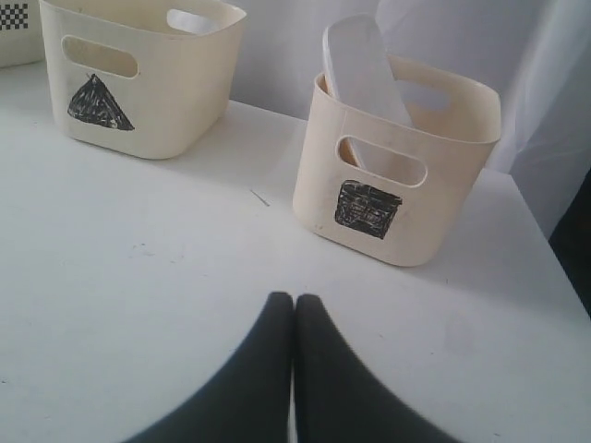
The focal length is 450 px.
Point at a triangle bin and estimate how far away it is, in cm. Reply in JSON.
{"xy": [138, 73], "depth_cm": 45.7}
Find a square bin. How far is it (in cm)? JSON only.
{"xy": [397, 175], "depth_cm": 43.5}
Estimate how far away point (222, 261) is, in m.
0.400
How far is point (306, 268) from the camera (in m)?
0.416
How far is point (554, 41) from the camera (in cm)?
67.6
